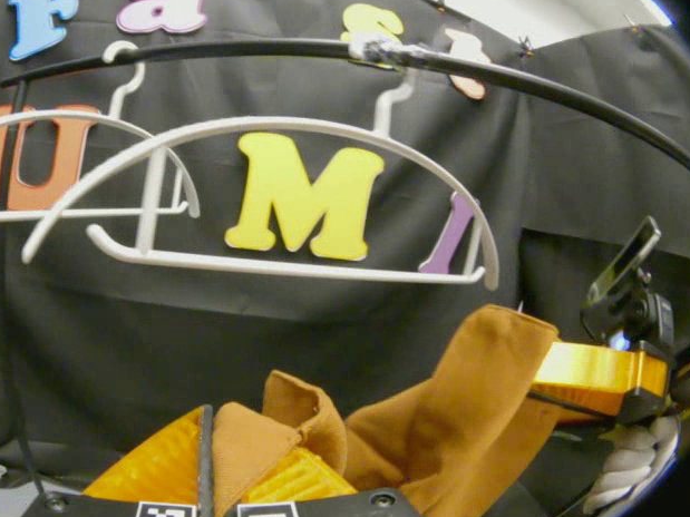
Roughly how much farther back than the surface at (42, 31) is the surface at (380, 26)? (Unit: centimeters) Roughly is fine. Answer in JSON. -> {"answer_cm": 31}
Say whether the surface at (263, 338) is located less than 40 centimetres from the camera that shot this. Answer in JSON. -> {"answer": false}
How far is the surface at (3, 466) from me, looking through this camera? (Unit: centimeters) Roughly is fine. Answer in JSON. -> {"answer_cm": 58}
Distance of the surface at (161, 399) from camera < 52 centimetres? Answer in JSON. -> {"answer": false}
Straight-line distance, the surface at (357, 105) to the surface at (380, 26)? (Unit: centimeters) Roughly is fine. Answer in JSON. -> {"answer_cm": 28}
Give me the depth of the surface at (77, 399). (Unit: centimeters) Roughly is fine. Answer in JSON. -> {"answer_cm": 64}
For this image, determine the depth of the surface at (357, 105). (Unit: centimeters) Roughly is fine. Answer in JSON. -> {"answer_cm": 77}
